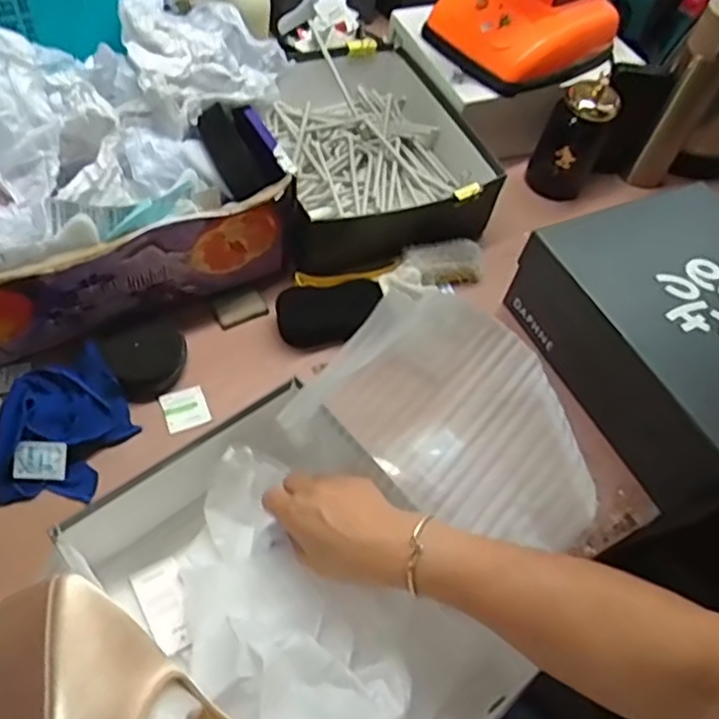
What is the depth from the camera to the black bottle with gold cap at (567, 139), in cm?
85.3
